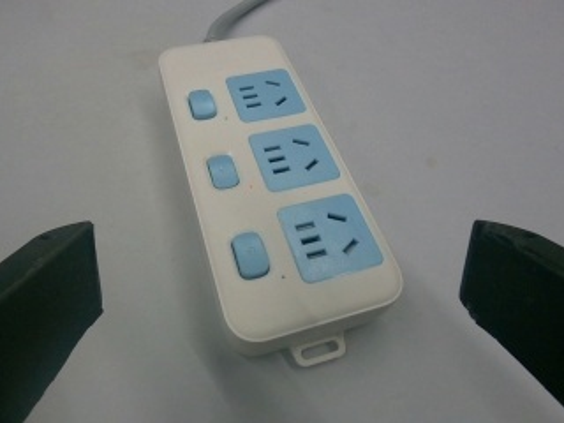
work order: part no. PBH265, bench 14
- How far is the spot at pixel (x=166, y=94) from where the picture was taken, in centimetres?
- 18.9 cm
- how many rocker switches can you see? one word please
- three
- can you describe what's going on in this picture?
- a white power strip with light blue sockets and switches is lying on a plain pale surface, with a grey cable running off the top of the view. dark gripper fingers poke in from the left and right edges.
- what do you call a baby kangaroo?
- a joey
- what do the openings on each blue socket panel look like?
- they're dark slots, some lying parallel in a stack and two others slanted at angles.
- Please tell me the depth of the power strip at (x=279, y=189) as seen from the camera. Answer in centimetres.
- 16.4 cm
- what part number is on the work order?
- the part number is PBH265.
